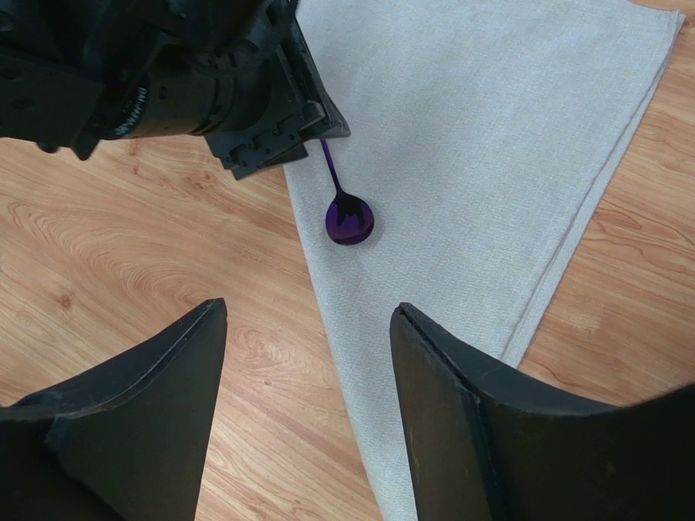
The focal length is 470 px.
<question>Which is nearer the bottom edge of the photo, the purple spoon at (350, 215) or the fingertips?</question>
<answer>the fingertips</answer>
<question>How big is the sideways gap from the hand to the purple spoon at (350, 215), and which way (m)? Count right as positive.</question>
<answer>+0.035</answer>
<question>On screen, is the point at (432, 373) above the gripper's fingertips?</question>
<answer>no</answer>
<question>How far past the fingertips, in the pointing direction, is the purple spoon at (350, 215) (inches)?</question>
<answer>7.3</answer>
